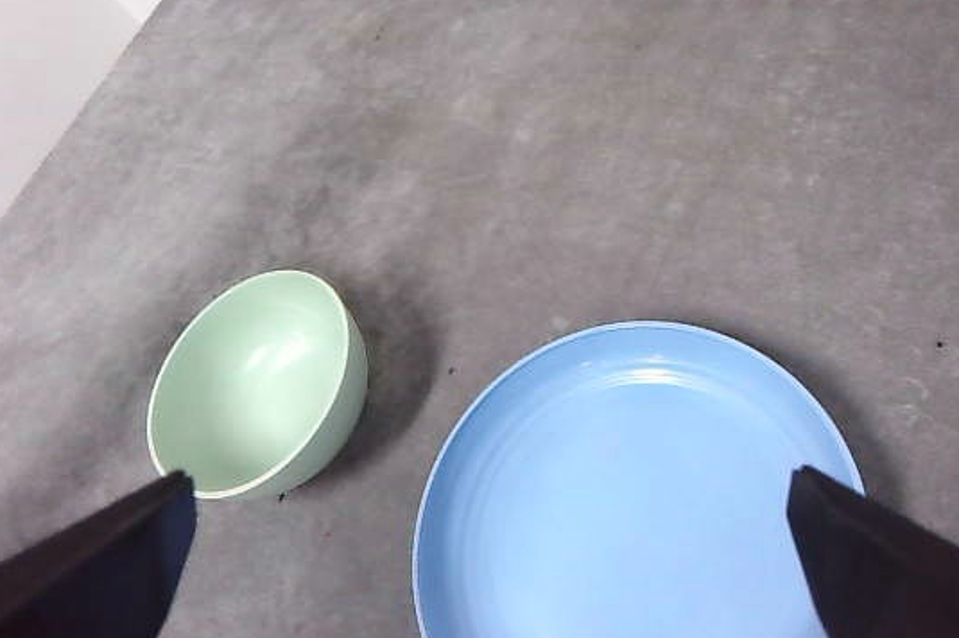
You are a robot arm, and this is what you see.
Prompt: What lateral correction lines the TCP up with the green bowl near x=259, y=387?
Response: It's 5.8 in to the left.

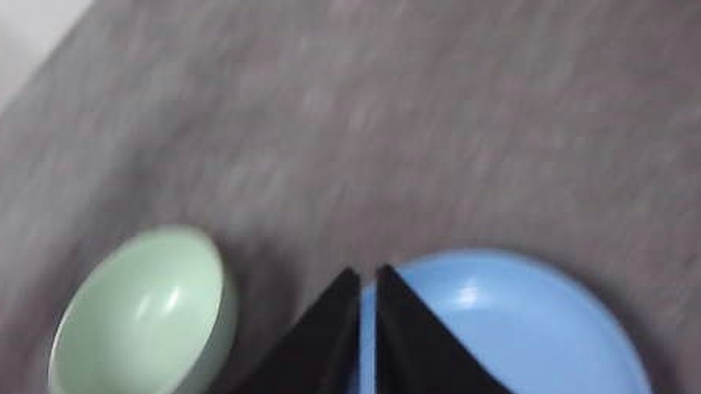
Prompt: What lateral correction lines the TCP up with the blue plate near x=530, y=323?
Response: It's 3.7 in to the right.

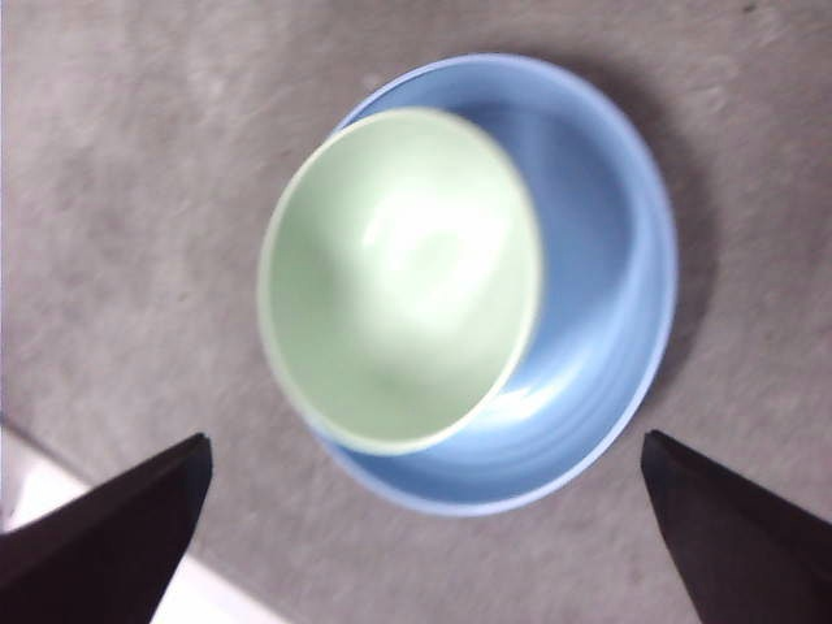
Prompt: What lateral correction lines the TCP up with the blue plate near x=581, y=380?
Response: It's 2.6 in to the right.

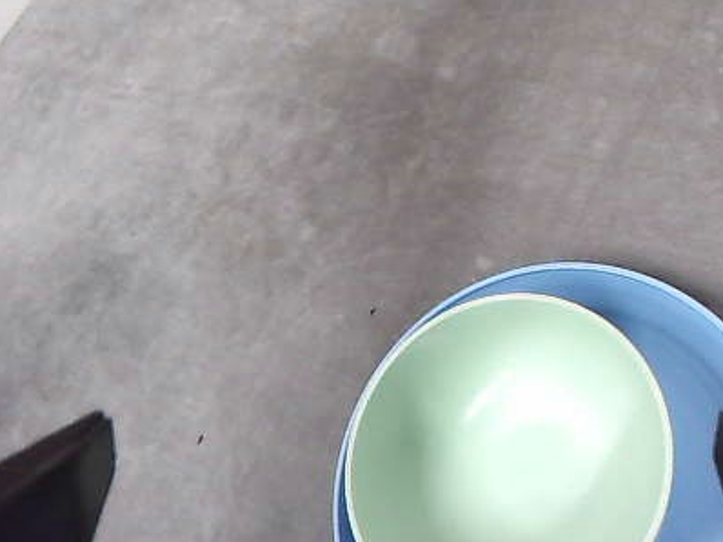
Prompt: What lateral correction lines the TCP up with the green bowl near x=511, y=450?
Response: It's 1.8 in to the right.

